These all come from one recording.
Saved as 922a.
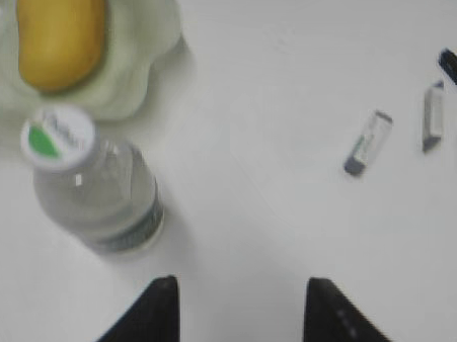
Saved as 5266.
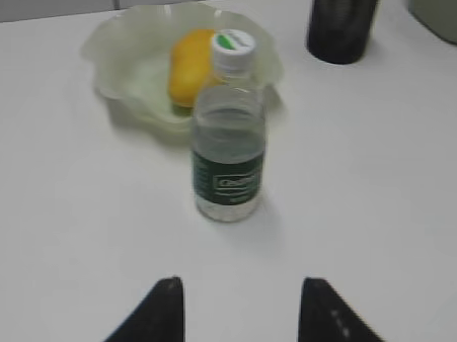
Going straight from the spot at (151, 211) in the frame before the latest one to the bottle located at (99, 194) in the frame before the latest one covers 5.7 cm.
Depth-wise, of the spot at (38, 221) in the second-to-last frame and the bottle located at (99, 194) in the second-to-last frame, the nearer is the bottle located at (99, 194) in the second-to-last frame.
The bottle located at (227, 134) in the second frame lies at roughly 37.2 cm from the camera.
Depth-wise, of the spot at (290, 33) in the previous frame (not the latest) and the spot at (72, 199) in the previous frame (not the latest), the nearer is the spot at (72, 199) in the previous frame (not the latest).
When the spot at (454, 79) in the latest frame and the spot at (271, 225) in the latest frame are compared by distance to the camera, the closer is the spot at (271, 225) in the latest frame.
